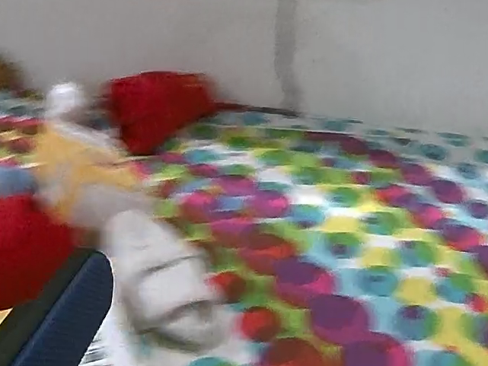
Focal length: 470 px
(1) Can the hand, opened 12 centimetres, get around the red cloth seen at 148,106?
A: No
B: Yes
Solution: B
